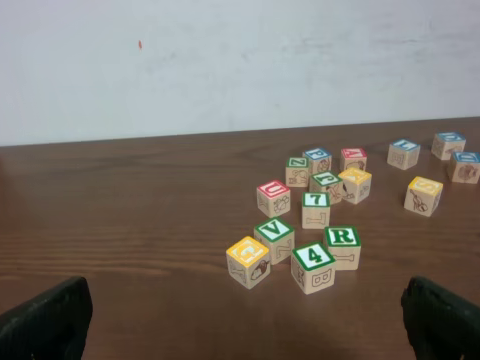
[INFO] object width the yellow-faced cube near (246,254): 4 centimetres.
